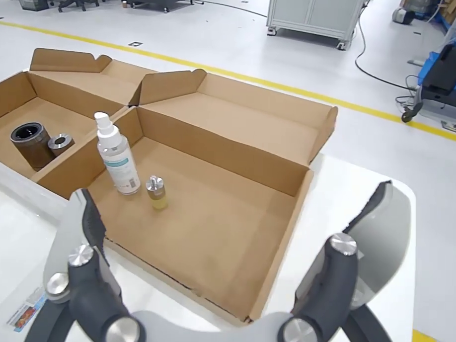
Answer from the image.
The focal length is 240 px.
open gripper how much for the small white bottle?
3.8cm
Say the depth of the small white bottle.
31.0cm
